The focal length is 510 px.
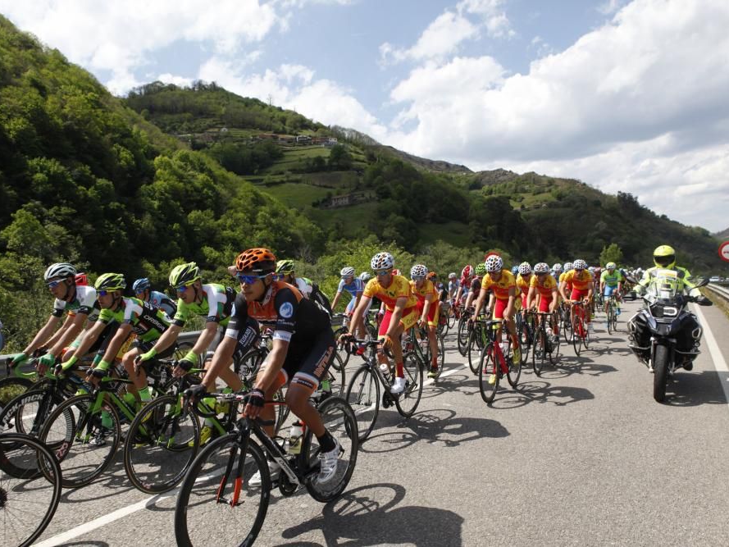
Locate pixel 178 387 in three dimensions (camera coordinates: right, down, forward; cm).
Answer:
(-186, 114, 501)

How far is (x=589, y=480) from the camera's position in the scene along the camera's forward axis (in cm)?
433

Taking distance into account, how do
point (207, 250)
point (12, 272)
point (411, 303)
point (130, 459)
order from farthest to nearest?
point (207, 250) → point (12, 272) → point (411, 303) → point (130, 459)

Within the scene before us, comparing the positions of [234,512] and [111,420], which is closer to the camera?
[234,512]

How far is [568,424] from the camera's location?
5.89 metres

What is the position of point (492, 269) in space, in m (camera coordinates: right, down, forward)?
(2.02, -0.06, 8.04)

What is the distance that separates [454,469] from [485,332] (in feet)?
10.6

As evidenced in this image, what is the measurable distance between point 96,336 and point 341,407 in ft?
9.18

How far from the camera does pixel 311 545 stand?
3.44 metres

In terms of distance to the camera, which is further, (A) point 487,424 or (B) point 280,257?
(B) point 280,257

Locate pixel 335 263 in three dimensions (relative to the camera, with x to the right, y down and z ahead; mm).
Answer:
(-2089, -712, 36527)

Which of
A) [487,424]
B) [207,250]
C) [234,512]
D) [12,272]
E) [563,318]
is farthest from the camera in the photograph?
[207,250]

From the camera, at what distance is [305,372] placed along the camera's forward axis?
394 cm

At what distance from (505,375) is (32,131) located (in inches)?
2683

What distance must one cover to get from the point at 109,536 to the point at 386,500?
2.05 m

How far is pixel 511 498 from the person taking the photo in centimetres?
405

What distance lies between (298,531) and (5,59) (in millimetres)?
88129

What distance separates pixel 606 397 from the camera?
7.06 m

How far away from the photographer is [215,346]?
27.5ft

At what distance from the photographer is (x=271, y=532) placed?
3.60 metres

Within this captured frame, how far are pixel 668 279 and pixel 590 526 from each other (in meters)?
5.09

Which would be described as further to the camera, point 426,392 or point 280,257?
point 280,257

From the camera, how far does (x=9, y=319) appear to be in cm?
1172
